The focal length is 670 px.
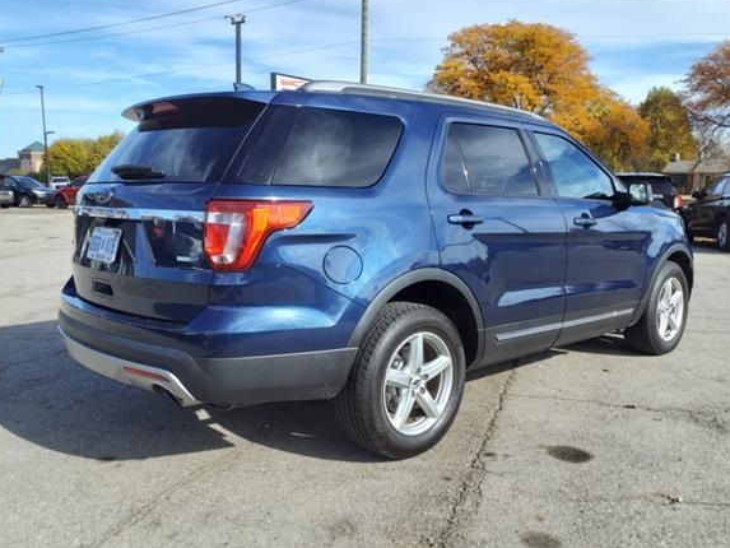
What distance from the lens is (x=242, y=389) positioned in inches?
114

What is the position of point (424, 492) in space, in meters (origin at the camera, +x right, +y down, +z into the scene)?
(0.28, 1.01, 3.06)

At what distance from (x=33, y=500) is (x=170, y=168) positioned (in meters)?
1.65

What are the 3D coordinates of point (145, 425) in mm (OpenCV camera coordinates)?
(-1288, 888, 3933)

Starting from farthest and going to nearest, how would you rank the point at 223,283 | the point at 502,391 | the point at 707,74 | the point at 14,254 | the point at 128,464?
the point at 707,74
the point at 14,254
the point at 502,391
the point at 128,464
the point at 223,283

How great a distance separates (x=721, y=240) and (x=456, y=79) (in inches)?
1322

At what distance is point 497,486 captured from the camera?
10.2 feet

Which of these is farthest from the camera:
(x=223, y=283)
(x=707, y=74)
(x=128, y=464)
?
(x=707, y=74)

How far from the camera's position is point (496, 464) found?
334cm

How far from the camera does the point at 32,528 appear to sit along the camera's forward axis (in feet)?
9.25

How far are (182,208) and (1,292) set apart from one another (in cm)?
635

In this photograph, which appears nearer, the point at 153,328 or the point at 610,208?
the point at 153,328

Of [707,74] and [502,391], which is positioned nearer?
[502,391]

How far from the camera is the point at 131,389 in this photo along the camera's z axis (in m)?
4.52

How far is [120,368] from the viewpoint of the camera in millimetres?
3114

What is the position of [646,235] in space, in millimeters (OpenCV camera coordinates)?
(2125, -293, 4995)

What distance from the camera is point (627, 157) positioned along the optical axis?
57009mm

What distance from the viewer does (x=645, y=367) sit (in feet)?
16.6

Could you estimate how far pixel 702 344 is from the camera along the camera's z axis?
19.0 feet

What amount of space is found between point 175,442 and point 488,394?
78.8 inches

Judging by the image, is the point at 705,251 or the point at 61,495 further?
the point at 705,251

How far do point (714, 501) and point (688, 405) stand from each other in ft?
4.45

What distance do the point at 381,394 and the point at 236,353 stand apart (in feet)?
2.49
